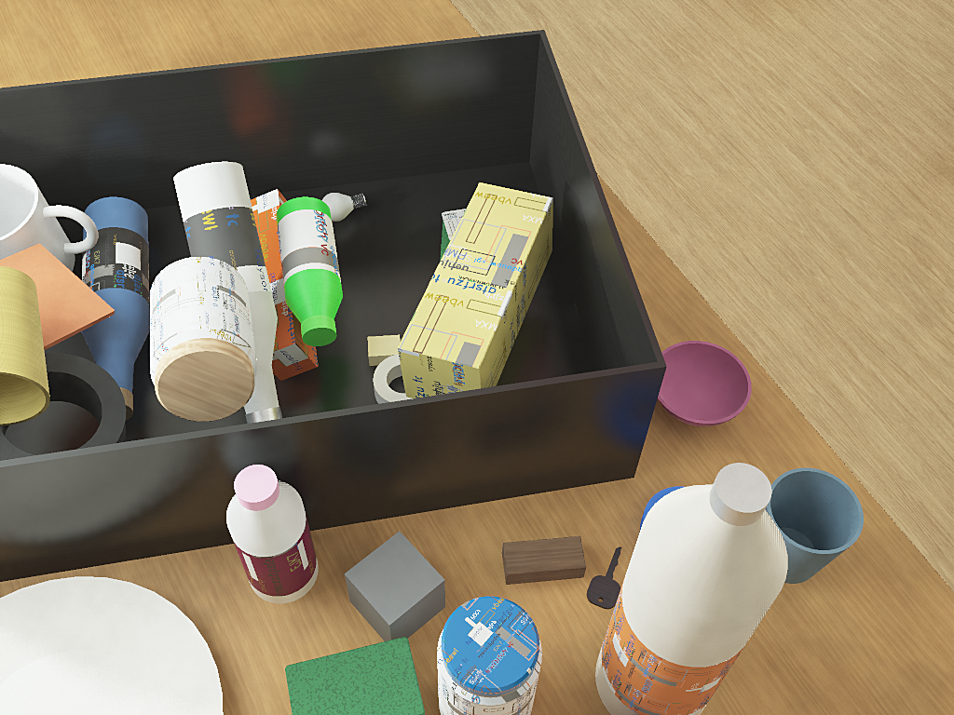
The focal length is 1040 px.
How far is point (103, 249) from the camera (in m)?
0.97
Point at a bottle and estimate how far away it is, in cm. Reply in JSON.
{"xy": [272, 535], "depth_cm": 75.1}
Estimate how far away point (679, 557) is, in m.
0.59
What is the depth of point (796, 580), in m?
0.85
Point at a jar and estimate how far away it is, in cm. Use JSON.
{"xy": [201, 340], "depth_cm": 75.1}
